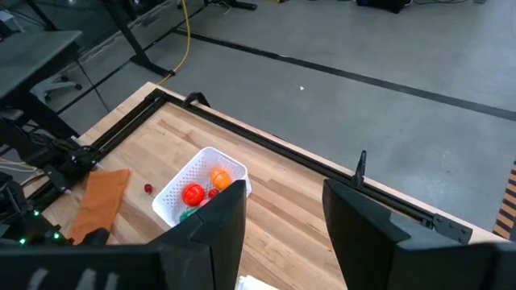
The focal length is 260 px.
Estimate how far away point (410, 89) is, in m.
1.92
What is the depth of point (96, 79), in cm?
293.4
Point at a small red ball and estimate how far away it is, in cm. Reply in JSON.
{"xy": [147, 188], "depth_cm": 70.5}
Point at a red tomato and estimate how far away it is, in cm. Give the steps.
Location: (194, 194)
Endpoints: (182, 194), (204, 194)
Size in pixels = 204 − 182 = 22 px
Physical size ≈ 5.2 cm
Distance = focal length × physical size / size in pixels = 260 × 5.2 / 22 = 61.5 cm
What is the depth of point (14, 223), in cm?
41.8
